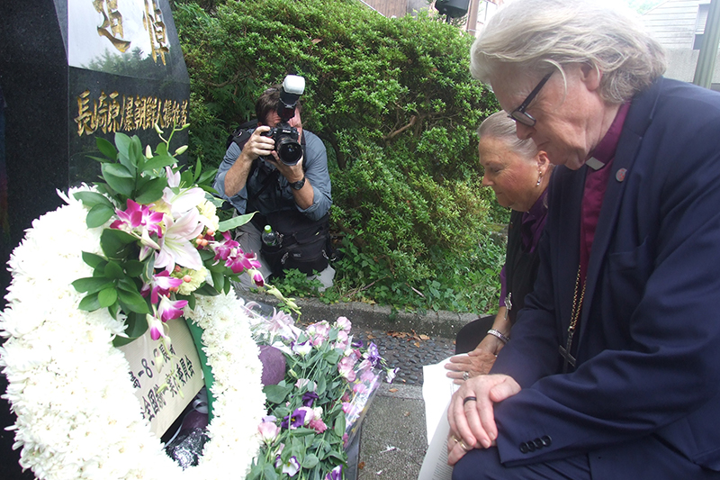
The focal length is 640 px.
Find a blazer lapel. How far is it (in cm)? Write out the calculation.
Location: (616, 193)
Edges: (578, 352), (656, 82)
Apparent size = √((656 − 578)² + (352 − 82)²) = 281 px
Real size ≈ 50.3 cm
Depth = focal length × real size / apparent size = 640 × 50.3 / 281 = 114.6 cm
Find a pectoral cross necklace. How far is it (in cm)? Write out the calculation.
Location: (572, 323)
Edges: (564, 373), (580, 268)
Apparent size = √((580 − 564)² + (373 − 268)²) = 106 px
Real size ≈ 20.6 cm
Depth = focal length × real size / apparent size = 640 × 20.6 / 106 = 124.4 cm
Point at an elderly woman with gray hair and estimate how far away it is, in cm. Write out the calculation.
Location: (524, 236)
Edges: (486, 371), (513, 122)
Apparent size = √((513 − 486)² + (371 − 122)²) = 250 px
Real size ≈ 67.4 cm
Depth = focal length × real size / apparent size = 640 × 67.4 / 250 = 172.5 cm
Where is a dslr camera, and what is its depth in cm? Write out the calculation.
Location: (283, 128)
Edges: (284, 163), (292, 75)
Apparent size = √((292 − 284)² + (163 − 75)²) = 88 px
Real size ≈ 30.7 cm
Depth = focal length × real size / apparent size = 640 × 30.7 / 88 = 223.3 cm
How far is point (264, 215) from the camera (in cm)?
259.7
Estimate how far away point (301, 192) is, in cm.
242.0
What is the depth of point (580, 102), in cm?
115.2
